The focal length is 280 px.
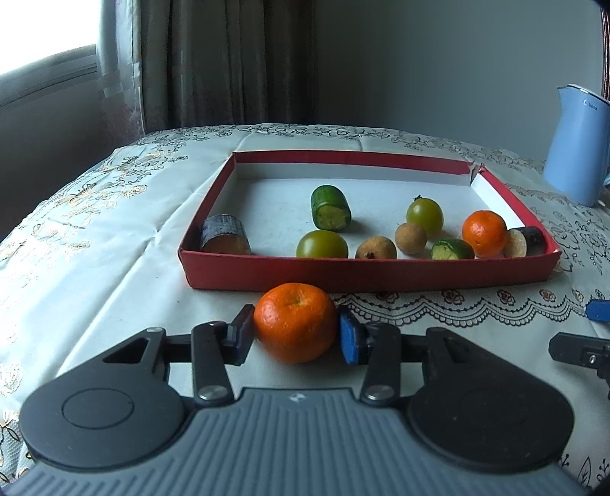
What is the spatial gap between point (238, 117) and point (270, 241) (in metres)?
0.757

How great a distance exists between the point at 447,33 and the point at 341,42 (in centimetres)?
46.8

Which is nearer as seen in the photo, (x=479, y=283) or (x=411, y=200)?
(x=479, y=283)

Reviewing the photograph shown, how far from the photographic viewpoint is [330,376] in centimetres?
14.0

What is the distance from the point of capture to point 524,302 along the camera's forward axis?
17.4 centimetres

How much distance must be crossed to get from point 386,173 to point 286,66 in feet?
3.130

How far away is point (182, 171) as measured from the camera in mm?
369

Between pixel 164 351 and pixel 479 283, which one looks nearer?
pixel 164 351

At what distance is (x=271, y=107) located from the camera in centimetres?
107.8

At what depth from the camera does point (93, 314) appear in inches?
6.43

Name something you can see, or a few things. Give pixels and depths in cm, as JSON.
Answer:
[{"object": "orange tangerine", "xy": [296, 328], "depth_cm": 12.3}]

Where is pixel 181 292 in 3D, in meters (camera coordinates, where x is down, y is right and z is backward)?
(0.035, -0.083, -0.188)

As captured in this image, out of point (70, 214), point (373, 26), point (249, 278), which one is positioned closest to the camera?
point (249, 278)

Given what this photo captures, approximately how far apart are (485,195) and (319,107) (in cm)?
110.2

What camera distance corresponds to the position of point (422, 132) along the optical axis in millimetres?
1050

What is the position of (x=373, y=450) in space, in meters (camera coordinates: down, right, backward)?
(0.040, 0.015, -0.042)

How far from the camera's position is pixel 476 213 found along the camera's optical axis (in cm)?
21.6

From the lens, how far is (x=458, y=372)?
0.061 metres
